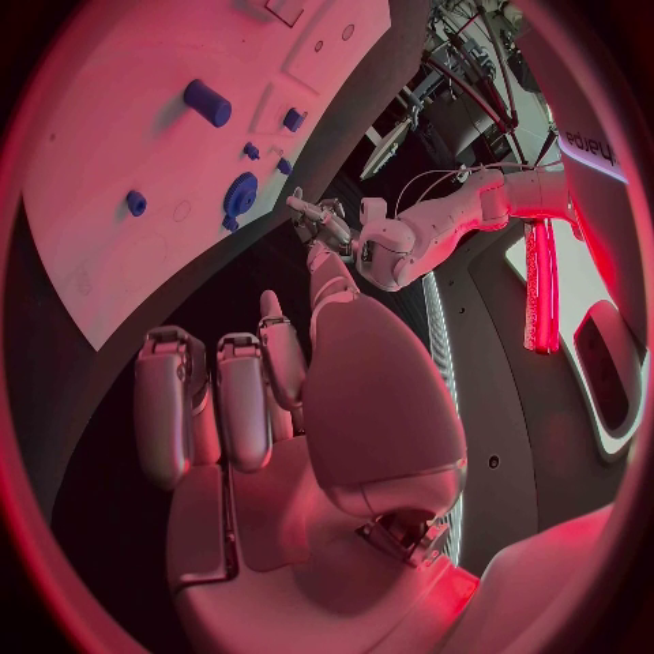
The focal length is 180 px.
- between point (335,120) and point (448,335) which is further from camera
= point (448,335)
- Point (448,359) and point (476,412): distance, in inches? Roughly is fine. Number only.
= 21
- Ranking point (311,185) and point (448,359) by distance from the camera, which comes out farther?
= point (448,359)
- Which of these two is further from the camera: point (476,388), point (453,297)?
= point (453,297)
